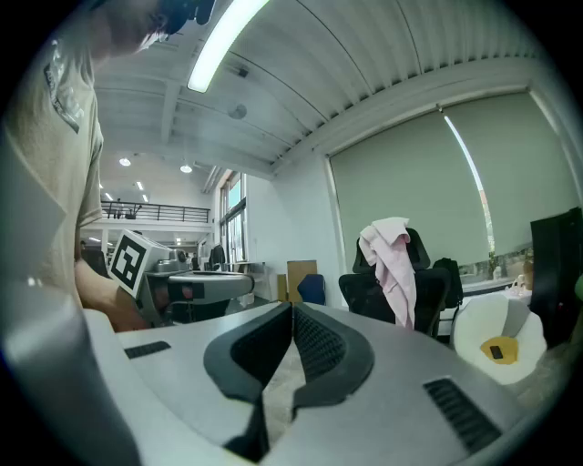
Could you estimate how far point <213, 205> is from the camera (meters)? Number only. 6.75
Locate any garment and estimate the distance from the camera (meters). <391, 265>, 0.41 meters
